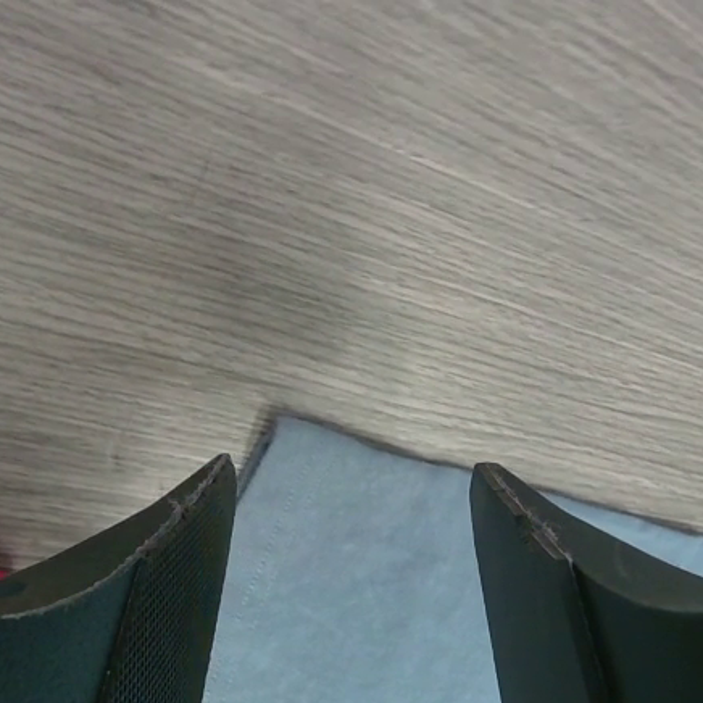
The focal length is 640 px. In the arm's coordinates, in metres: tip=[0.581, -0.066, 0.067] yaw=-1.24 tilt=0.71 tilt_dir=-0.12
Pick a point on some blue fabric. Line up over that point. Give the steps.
Blue fabric: pixel (350, 668)
Spot straight below the gripper: (306, 416)
Gap right in the picture ≈ 0.016 m
Gap up in the picture ≈ -0.095 m
Picture right, in the arm's axes = (cos(yaw), sin(yaw)) = (cos(-1.24), sin(-1.24)) = (0.325, -0.946)
Picture up, in the arm's axes = (-sin(yaw), cos(yaw)) = (0.946, 0.325)
Move = gap right × picture right + gap up × picture up = 0.016 × (0.325, -0.946) + (-0.095) × (0.946, 0.325) = (-0.085, -0.046) m
Target = tip + move = (0.581, -0.066) + (-0.085, -0.046) = (0.496, -0.112) m
Length of the move = √((-0.085)² + (-0.046)²) = 0.097 m
Lined up before moving (within 0.02 m)? 0.097 ≥ 0.02, so no
